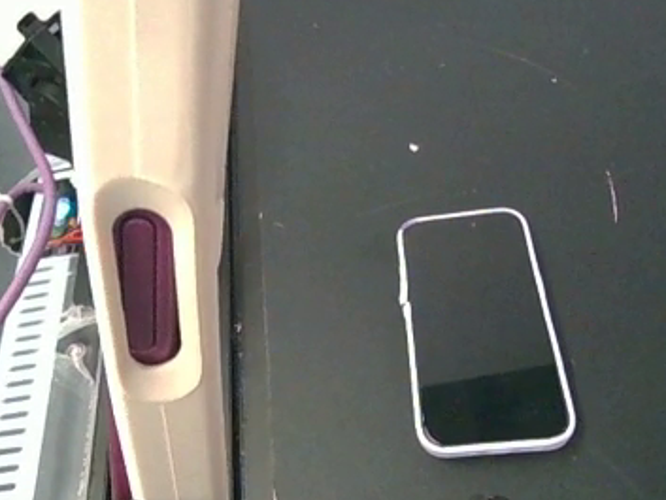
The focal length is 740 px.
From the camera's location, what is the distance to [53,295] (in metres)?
0.471

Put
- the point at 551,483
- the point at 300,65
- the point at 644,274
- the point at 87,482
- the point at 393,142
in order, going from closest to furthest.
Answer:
1. the point at 551,483
2. the point at 87,482
3. the point at 644,274
4. the point at 393,142
5. the point at 300,65

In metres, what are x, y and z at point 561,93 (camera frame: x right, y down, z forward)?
(0.156, -0.107, 0.522)

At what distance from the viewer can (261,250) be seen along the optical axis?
0.472 meters

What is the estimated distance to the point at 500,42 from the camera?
1.861ft

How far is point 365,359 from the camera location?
0.410 m

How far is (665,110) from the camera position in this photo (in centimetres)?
49.7

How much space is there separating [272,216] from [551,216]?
0.175 m

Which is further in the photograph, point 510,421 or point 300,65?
point 300,65

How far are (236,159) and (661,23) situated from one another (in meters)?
0.323

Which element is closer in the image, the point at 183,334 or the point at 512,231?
the point at 183,334

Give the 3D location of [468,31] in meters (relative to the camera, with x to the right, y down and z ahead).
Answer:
(0.104, -0.168, 0.584)

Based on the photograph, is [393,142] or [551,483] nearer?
[551,483]

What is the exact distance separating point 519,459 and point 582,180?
19.2 centimetres

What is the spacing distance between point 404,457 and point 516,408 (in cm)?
6.0

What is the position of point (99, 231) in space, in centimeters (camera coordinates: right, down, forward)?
(-2.0, -0.2, 6.3)

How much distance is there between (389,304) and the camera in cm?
43.0

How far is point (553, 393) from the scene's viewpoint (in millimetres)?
371

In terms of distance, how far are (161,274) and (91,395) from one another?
0.383 metres

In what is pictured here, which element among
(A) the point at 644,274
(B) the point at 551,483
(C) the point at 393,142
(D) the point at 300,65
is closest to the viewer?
(B) the point at 551,483

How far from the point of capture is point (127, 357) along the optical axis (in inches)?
2.84

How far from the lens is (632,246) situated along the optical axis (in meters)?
0.432

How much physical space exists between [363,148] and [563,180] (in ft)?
0.439
